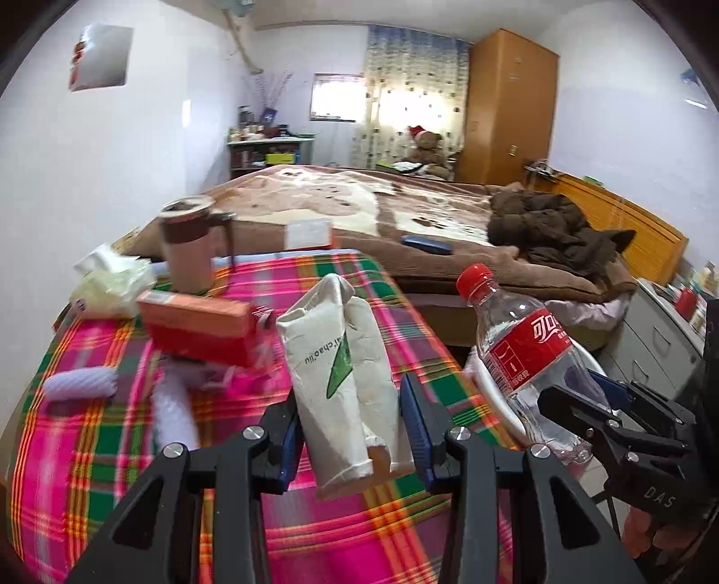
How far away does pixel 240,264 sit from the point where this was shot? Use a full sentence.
Pixel 240,264 has a depth from the camera of 43.3 centimetres.
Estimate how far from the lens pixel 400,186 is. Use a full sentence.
From the lens, pixel 400,186 is about 146.0 centimetres away.
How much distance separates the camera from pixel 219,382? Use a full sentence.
Pixel 219,382 has a depth from the camera of 23.3 centimetres.
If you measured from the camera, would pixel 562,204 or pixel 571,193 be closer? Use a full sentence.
Looking at pixel 562,204 and pixel 571,193, what sits nearer the lens is pixel 562,204.
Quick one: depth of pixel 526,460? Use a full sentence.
The distance from the camera to pixel 526,460 is 6.2 centimetres.
